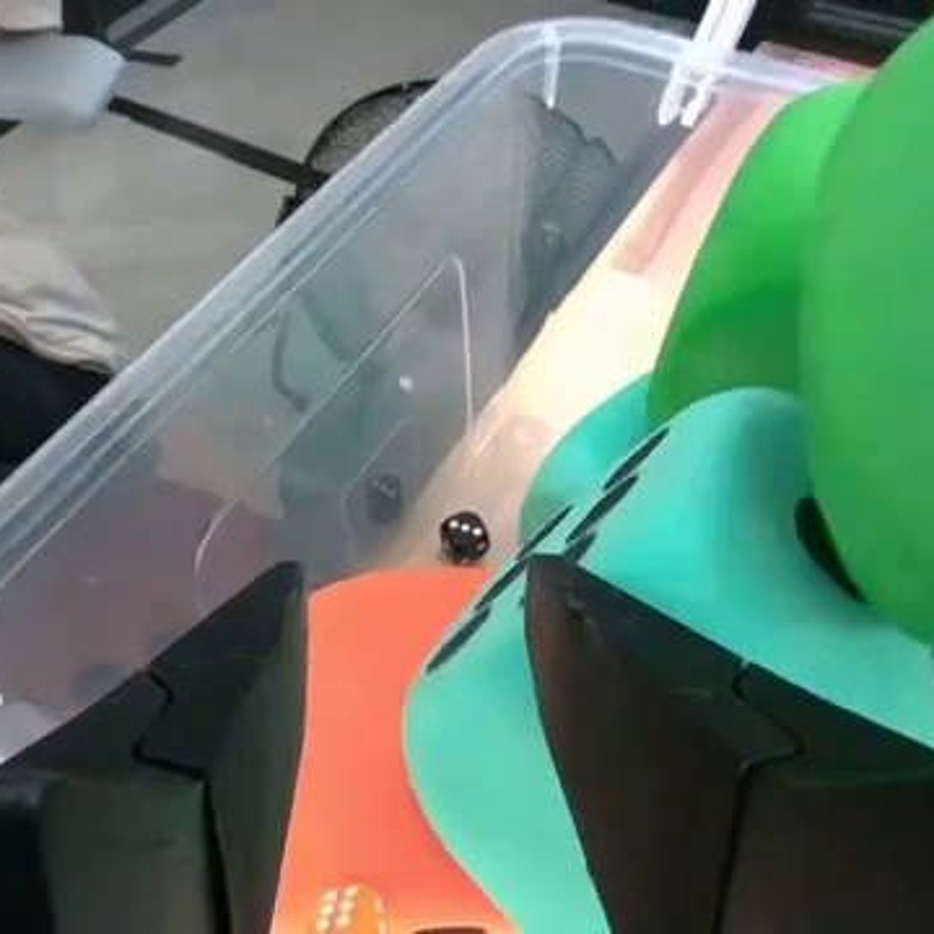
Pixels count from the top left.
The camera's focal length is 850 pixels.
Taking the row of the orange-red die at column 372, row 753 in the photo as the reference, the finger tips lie above it.
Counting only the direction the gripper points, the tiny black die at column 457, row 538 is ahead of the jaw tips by 17.3cm.
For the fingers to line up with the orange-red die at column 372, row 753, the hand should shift 0.6cm left.
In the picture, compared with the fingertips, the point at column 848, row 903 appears lower.
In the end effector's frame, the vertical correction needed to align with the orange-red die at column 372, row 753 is 7.5cm down.
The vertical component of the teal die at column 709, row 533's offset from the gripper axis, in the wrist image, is 0.8cm up.
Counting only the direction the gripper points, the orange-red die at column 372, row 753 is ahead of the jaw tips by 6.3cm.
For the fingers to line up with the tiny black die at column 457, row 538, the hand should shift 2.6cm right.
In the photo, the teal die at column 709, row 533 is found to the right of the gripper.
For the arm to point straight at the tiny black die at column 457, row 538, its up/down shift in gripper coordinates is 7.3cm down.
